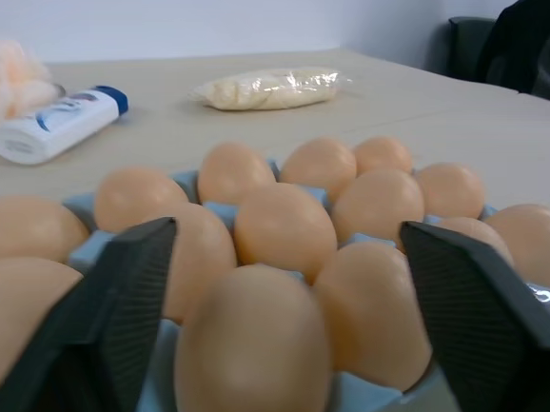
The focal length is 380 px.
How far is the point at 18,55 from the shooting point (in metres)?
0.331

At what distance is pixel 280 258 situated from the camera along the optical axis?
144mm

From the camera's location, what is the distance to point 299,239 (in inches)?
5.68

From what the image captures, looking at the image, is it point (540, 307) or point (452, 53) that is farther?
point (452, 53)

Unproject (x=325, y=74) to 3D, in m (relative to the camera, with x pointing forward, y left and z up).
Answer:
(0.461, -0.062, 0.161)

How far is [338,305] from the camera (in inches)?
4.49

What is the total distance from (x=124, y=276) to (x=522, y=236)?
6.57 inches

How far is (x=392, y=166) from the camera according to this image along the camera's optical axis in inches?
8.28

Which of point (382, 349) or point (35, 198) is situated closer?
point (382, 349)

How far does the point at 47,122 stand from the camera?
0.272m

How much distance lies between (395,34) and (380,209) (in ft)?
2.763

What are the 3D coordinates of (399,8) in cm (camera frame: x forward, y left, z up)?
(84.7, -27.9, 44.6)

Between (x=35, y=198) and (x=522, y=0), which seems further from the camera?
(x=522, y=0)

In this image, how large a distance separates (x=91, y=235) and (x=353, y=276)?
109 mm

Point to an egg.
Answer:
[252, 355]

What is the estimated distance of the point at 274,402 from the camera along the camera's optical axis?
0.085 m

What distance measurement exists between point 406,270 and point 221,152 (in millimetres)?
116

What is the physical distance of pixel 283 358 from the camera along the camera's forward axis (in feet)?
0.296
